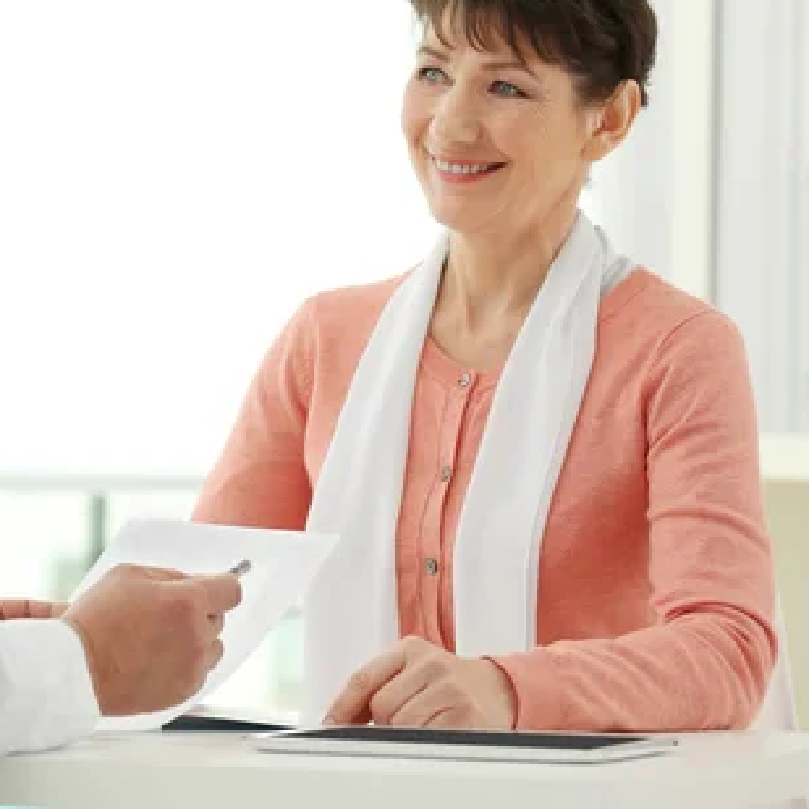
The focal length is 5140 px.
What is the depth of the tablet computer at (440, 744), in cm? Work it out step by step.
Opposite edges: (256, 739), (667, 752)
Real size ≈ 23.5 cm
Size in the image = sqrt((667 - 256)^2 + (752 - 739)^2) = 411 px
Distance = focal length * real size / size in the image = 5140 * 23.5 / 411 = 293.9 cm
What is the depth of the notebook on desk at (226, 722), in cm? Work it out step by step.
Opposite edges: (163, 727), (292, 726)
Real size ≈ 7.8 cm
Size in the image = sqrt((292 - 163)^2 + (727 - 726)^2) = 129 px
Distance = focal length * real size / size in the image = 5140 * 7.8 / 129 = 310.8 cm
